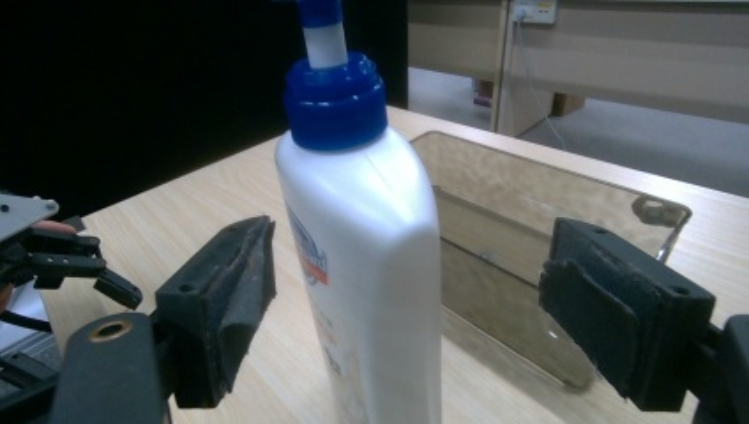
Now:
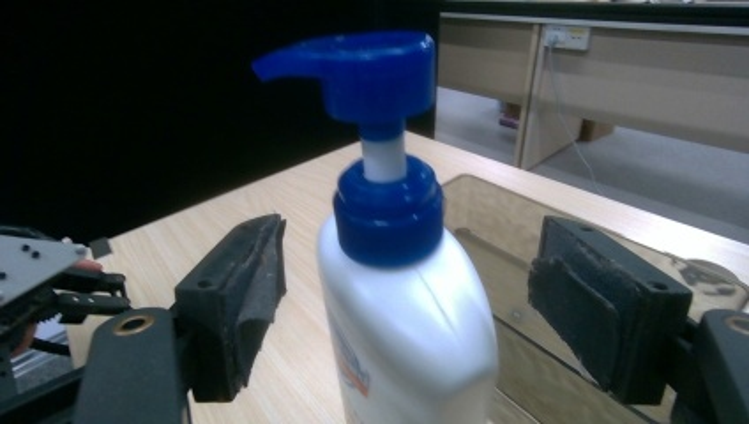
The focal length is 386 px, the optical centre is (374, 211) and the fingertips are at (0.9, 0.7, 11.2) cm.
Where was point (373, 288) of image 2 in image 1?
[323, 170]
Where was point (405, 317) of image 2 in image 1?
[353, 192]
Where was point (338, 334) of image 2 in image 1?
[299, 230]
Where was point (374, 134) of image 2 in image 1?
[313, 21]
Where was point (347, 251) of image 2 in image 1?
[298, 141]
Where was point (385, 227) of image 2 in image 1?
[329, 107]
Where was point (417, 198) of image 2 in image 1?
[357, 78]
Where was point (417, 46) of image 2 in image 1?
out of view
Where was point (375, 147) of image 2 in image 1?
[316, 34]
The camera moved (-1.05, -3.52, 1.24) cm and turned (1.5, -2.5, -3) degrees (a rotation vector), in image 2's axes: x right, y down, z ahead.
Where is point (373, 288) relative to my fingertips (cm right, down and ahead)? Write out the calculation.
In image 1: (323, 170)
Lens distortion: small
Corrected for the turn = (323, 170) rotated by (-1.5, 2.5, 3) degrees = (342, 178)
Shift in y = 178 − 288 = -110 px
Pixels from centre = 178 − 211 = -33 px
Depth = (focal length × move down − pixels from centre × move ahead) / shift = (386 × (-3.52) − (-33) × 1.24) / (-110) = (-1358.72 − (-40.92)) / (-110) = -1317.8 / (-110) = 12.0 cm
Right of the camera = (x − centre x) × depth / focal length = (373 − 374) × 12.0 / 386 = 0.0 cm
Down from the camera = (y − centre y) × depth / focal length = (288 − 211) × 12.0 / 386 = 2.4 cm
Offset = (right, down, depth) − fingertips = (0.0, 2.4, 12.0) − (0.9, 0.7, 11.2) = (-0.9, 1.7, 0.8) cm
Between the fingers? no
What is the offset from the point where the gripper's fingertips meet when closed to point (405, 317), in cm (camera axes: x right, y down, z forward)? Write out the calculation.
In image 1: (353, 192)
Lens distortion: small
Corrected for the turn = (353, 192) rotated by (-1.5, 2.5, 3) degrees = (371, 202)
Shift in y = 202 − 317 = -115 px
Pixels from centre = 202 − 211 = -9 px
Depth = (focal length × move down − pixels from centre × move ahead) / shift = (386 × (-3.52) − (-9) × 1.24) / (-115) = (-1358.72 − (-11.16)) / (-115) = -1347.56 / (-115) = 11.7 cm
Right of the camera = (x − centre x) × depth / focal length = (405 − 374) × 11.7 / 386 = 0.9 cm
Down from the camera = (y − centre y) × depth / focal length = (317 − 211) × 11.7 / 386 = 3.2 cm
Offset = (right, down, depth) − fingertips = (0.9, 3.2, 11.7) − (0.9, 0.7, 11.2) = (0.0, 2.5, 0.5) cm
Between the fingers? no
